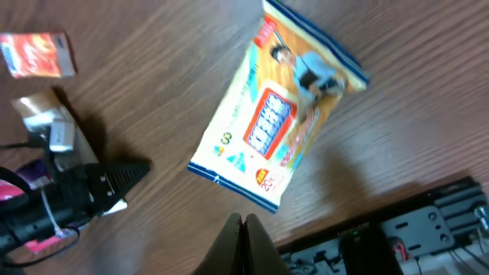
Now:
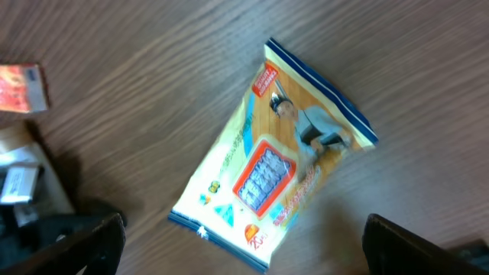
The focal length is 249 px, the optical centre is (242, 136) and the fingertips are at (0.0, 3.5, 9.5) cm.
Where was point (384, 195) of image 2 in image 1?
[379, 138]
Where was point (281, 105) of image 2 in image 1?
[280, 53]
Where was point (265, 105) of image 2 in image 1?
[266, 55]
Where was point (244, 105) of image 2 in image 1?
[248, 56]
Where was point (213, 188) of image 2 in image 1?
[225, 140]
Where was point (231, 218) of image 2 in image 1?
[242, 166]
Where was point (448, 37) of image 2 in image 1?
out of view
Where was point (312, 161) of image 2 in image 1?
[311, 104]
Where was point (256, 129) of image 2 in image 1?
[260, 77]
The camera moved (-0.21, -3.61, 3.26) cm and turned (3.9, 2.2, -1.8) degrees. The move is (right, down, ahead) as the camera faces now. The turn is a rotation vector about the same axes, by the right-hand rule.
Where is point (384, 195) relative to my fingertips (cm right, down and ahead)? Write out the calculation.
Match in image 1: (379, 138)
Lens distortion: small
Corrected for the turn = (379, 138) rotated by (-3.9, -2.2, 1.8) degrees = (367, 159)
Shift in y = 159 − 195 = -36 px
Pixels from centre = 159 − 136 = 23 px
Depth = (focal length × move down − pixels from centre × move ahead) / shift = (249 × (-3.61) − 23 × 3.26) / (-36) = (-898.89 − 74.98) / (-36) = -973.87 / (-36) = 27.1 cm
Right of the camera ≈ 15.7 cm
Down from the camera ≈ 6.5 cm
From the fingertips = (right, down, depth) − fingertips = (15.7, 6.5, 27.1) − (0.0, 3.5, 9.5) = (15.7, 3.0, 17.6) cm
Between the fingers? no
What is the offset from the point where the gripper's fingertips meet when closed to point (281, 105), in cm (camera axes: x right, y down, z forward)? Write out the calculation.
Match in image 1: (280, 53)
Lens distortion: small
Corrected for the turn = (280, 53) rotated by (-3.9, -2.2, 1.8) degrees = (272, 73)
Shift in y = 73 − 105 = -32 px
Pixels from centre = 73 − 136 = -63 px
Depth = (focal length × move down − pixels from centre × move ahead) / shift = (249 × (-3.61) − (-63) × 3.26) / (-32) = (-898.89 − (-205.38)) / (-32) = -693.51 / (-32) = 21.7 cm
Right of the camera = (x − centre x) × depth / focal length = (281 − 242) × 21.7 / 249 = 3.4 cm
Down from the camera = (y − centre y) × depth / focal length = (105 − 136) × 21.7 / 249 = -2.7 cm
From the fingertips = (right, down, depth) − fingertips = (3.4, -2.7, 21.7) − (0.0, 3.5, 9.5) = (3.4, -6.2, 12.2) cm
Between the fingers? no
